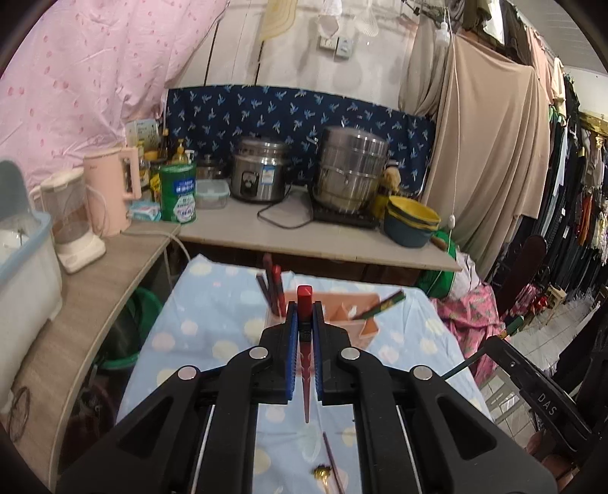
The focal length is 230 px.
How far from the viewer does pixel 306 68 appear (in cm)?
96.8

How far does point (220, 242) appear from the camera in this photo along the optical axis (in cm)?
66.3

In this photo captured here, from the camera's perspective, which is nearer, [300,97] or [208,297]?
[208,297]

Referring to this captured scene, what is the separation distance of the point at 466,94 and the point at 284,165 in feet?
3.36

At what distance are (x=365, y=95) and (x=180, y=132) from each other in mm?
1023

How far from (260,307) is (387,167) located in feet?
2.89

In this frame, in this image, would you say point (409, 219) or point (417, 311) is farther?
point (409, 219)

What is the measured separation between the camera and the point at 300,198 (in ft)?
3.65

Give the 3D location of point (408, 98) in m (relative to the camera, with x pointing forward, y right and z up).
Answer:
(1.022, 0.581, 0.826)

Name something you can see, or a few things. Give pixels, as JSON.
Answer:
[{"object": "red chopstick", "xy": [305, 304]}]

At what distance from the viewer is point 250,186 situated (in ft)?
2.89

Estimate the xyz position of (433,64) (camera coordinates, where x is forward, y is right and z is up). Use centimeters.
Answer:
(82.0, 69.0, 97.6)

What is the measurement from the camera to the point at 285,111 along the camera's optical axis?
0.99 m

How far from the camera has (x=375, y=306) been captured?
1.015 feet

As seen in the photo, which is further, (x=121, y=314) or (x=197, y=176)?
(x=197, y=176)

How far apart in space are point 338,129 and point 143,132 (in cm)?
88.9

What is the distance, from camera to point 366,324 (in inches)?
14.62

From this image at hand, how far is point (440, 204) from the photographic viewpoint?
1111 millimetres
